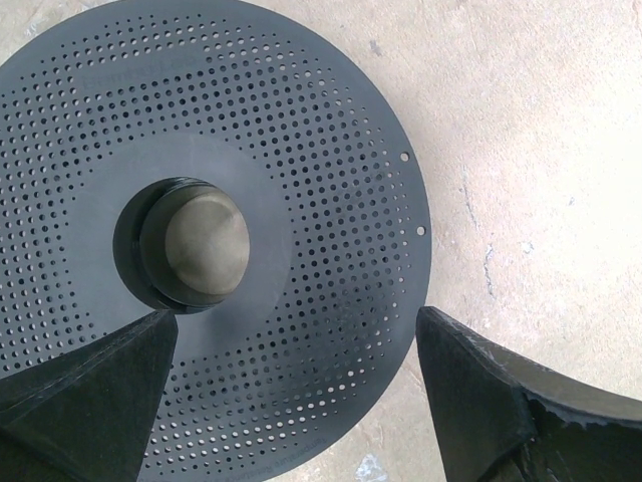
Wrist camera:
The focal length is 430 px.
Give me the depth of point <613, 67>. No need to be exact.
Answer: 24 centimeters
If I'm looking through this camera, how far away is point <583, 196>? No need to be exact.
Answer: 24 centimeters
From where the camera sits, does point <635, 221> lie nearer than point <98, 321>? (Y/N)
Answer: N
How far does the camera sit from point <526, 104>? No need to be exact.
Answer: 24 centimeters
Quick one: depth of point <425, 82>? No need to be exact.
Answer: 24 centimeters
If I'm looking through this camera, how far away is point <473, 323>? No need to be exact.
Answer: 24 centimeters
